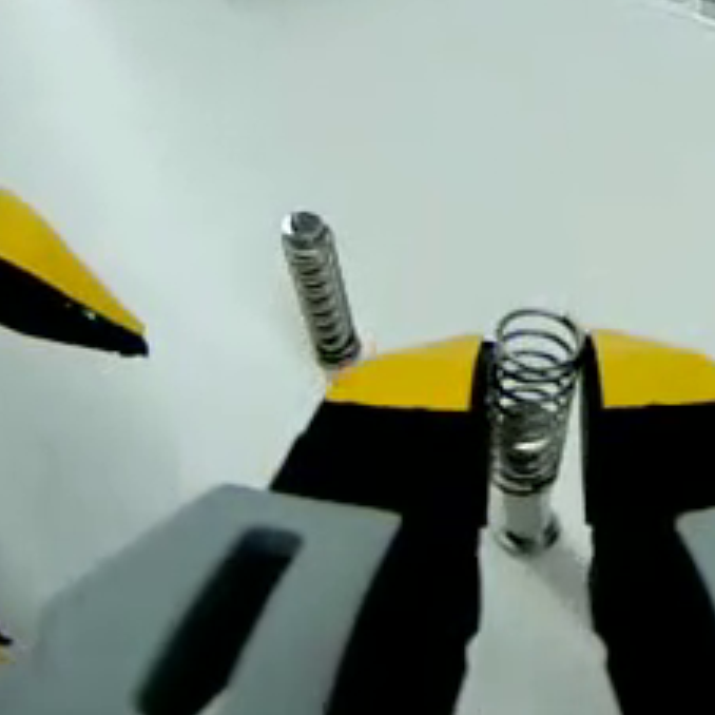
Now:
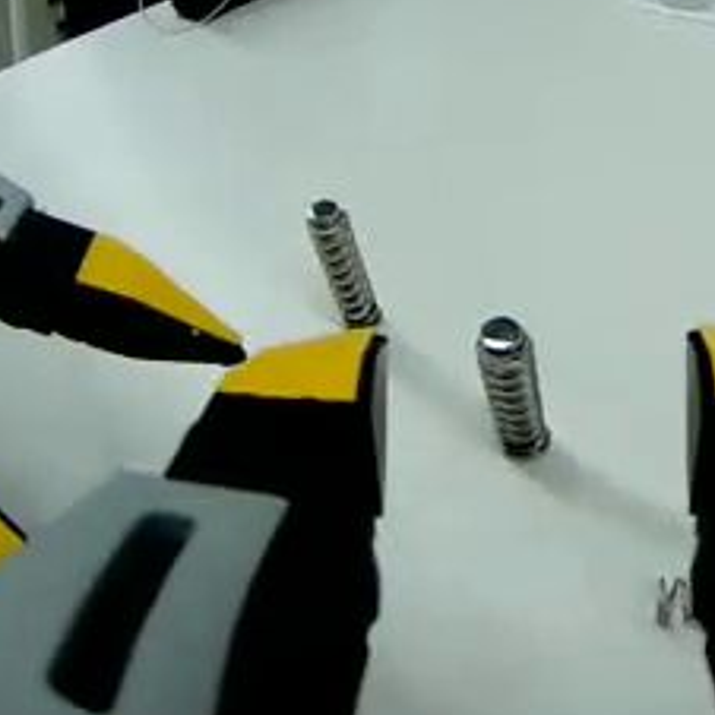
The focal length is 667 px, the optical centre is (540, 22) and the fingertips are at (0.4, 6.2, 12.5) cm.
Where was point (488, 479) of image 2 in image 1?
[495, 569]
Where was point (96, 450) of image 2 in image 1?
[23, 437]
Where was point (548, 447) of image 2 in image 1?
[554, 542]
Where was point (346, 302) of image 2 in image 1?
[321, 327]
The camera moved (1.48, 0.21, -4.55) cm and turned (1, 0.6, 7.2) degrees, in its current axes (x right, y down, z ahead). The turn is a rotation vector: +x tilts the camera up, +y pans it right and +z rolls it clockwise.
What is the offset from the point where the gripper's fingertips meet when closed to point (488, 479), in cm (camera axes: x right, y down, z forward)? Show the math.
Same point in image 1: (495, 569)
Lens distortion: too large to triangulate
Depth: about 17.1 cm
Right of the camera: about -1.6 cm
Down from the camera: about 14.1 cm
Offset = (right, down, depth) - fingertips = (-1.6, 14.1, 17.1) - (0.4, 6.2, 12.5) = (-2.0, 7.9, 4.6) cm
Between the fingers? no
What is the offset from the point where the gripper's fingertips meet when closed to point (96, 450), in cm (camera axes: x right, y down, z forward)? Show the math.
Same point in image 1: (23, 437)
Lens distortion: too large to triangulate
Depth: about 16.7 cm
Right of the camera: about -16.5 cm
Down from the camera: about 15.9 cm
Offset = (right, down, depth) - fingertips = (-16.5, 15.9, 16.7) - (0.4, 6.2, 12.5) = (-16.9, 9.7, 4.2) cm
Between the fingers? no
